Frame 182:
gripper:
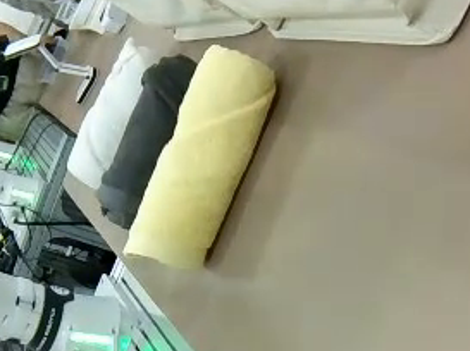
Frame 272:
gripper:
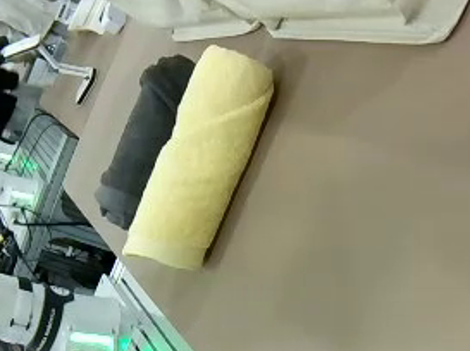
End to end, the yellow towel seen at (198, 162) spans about 21 cm.
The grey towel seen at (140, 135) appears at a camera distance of 69 cm.
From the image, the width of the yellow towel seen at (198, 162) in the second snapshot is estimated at 8 cm.
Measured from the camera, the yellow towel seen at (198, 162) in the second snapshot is 57 cm away.
